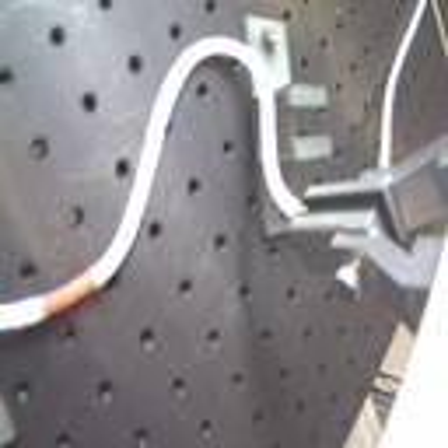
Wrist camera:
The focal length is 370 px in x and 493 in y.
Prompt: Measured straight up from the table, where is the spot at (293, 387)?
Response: 0.0 cm

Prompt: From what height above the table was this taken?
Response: 14.5 cm

